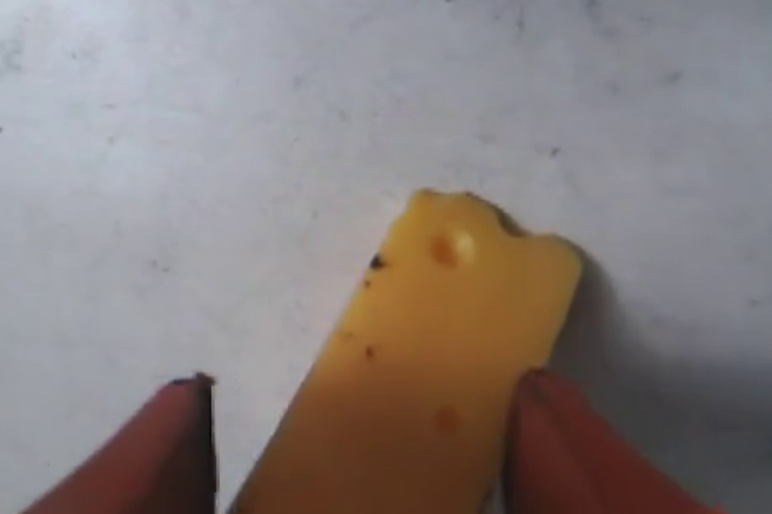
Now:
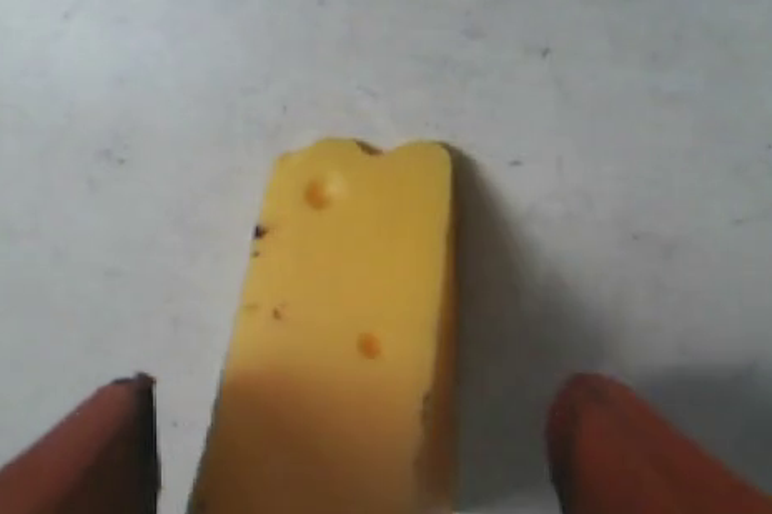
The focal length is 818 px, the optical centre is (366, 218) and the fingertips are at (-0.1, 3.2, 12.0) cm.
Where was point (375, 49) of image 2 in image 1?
[395, 154]
